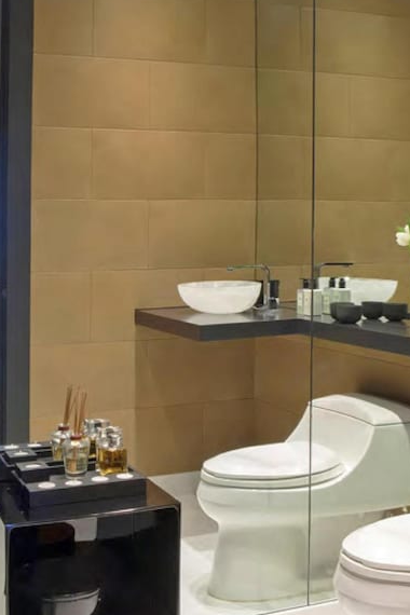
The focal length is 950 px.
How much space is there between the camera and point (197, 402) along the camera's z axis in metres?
2.85

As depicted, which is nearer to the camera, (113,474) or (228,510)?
(113,474)

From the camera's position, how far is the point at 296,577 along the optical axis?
3018mm

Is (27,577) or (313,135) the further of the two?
(313,135)

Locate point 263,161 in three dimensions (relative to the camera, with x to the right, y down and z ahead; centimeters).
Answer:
(18, -45, 292)

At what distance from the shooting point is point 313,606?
3.00m

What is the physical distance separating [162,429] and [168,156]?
2.64 feet

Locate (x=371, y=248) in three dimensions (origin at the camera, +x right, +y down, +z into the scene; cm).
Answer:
(53, -19, 303)

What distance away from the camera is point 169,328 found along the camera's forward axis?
110 inches

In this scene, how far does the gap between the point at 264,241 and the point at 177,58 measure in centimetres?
60

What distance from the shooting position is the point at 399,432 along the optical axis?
9.82 feet

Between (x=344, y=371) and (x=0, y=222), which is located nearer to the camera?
(x=0, y=222)

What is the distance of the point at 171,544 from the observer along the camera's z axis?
7.91 feet

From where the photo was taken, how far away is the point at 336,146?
303 centimetres

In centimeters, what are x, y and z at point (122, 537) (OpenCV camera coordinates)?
(-22, 62, 254)

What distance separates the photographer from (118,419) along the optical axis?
274 centimetres

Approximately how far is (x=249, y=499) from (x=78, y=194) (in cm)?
106

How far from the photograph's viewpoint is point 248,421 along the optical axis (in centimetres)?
291

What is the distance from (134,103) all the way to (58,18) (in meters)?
0.31

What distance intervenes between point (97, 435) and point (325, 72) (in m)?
1.37

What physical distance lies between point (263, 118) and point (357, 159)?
338mm
